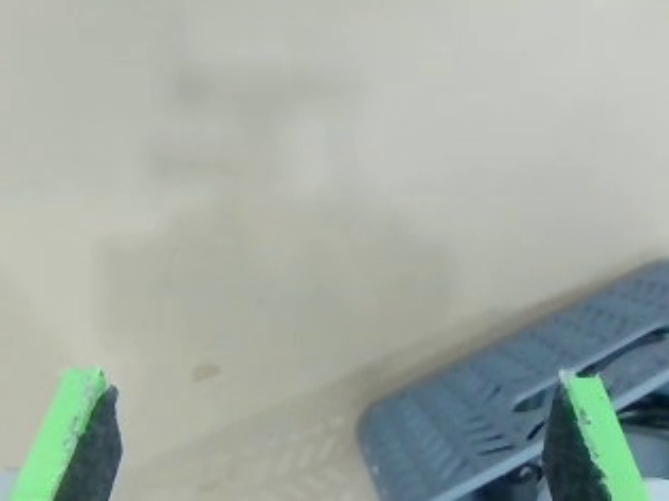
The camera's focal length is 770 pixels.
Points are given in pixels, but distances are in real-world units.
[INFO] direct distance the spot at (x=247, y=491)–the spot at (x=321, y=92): 7.9 inches
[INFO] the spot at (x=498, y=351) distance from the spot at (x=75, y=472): 11.3 inches
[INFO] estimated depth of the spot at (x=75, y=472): 4.3 inches
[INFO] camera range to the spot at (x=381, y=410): 14.4 inches
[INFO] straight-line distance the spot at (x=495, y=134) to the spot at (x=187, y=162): 5.8 inches
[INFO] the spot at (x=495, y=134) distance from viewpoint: 14.5 inches
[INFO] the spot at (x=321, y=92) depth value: 13.9 inches
